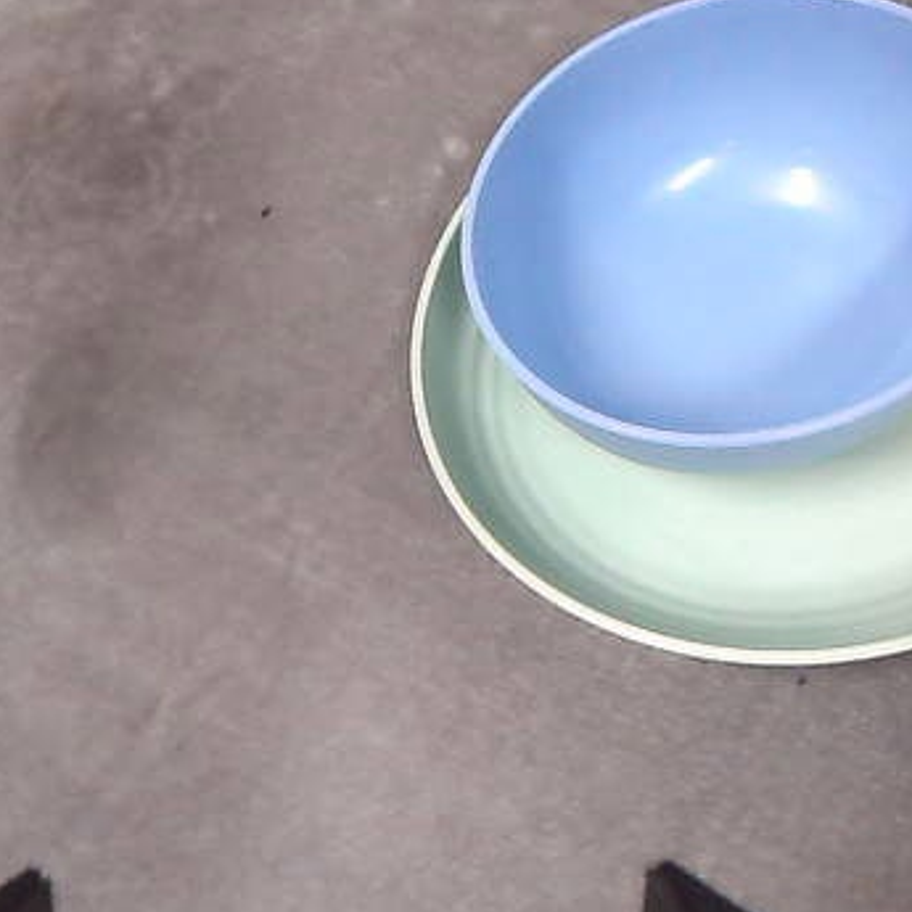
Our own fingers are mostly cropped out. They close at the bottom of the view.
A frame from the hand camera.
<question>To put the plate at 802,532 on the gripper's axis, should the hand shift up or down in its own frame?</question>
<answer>down</answer>
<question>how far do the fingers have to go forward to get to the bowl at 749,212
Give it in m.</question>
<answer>0.275 m</answer>
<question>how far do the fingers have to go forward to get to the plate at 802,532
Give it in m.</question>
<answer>0.202 m</answer>
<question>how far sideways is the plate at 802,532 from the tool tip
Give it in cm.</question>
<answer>12.1 cm to the right</answer>
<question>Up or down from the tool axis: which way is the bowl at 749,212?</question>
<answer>up</answer>
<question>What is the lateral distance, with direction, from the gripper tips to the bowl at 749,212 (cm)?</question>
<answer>12.1 cm to the right</answer>
